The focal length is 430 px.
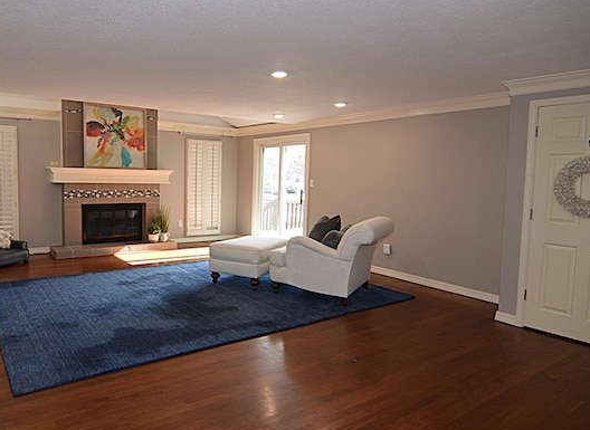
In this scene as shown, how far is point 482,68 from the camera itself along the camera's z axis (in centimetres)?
358

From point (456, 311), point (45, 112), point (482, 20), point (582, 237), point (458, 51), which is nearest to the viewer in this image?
point (482, 20)

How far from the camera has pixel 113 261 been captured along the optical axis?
649 cm

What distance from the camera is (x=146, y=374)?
2.99 meters

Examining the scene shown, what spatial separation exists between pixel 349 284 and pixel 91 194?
4789mm

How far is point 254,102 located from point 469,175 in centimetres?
269

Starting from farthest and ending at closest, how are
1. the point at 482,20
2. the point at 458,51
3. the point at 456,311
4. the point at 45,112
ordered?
the point at 45,112, the point at 456,311, the point at 458,51, the point at 482,20

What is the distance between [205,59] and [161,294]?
269cm

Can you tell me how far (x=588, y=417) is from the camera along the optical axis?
2720 millimetres

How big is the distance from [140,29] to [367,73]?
75.4 inches

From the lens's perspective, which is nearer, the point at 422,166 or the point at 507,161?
the point at 507,161

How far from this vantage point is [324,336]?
12.6ft

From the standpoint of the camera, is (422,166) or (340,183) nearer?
(422,166)

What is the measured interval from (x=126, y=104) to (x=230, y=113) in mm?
1398

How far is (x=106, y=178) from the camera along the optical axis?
23.3 feet

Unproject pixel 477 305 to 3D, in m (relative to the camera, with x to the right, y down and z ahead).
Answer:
(2.01, 1.00, 4.91)

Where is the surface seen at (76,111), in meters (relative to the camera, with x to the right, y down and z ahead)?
(-3.55, -1.69, 6.84)

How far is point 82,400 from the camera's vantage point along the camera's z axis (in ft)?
8.59

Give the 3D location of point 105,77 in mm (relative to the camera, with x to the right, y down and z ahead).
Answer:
(-1771, -1285, 3941)

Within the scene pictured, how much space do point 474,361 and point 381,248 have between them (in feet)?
9.44

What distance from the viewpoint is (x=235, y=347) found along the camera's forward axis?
3506 millimetres

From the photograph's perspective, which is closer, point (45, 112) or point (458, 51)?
point (458, 51)

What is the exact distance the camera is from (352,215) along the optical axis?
6.57 m
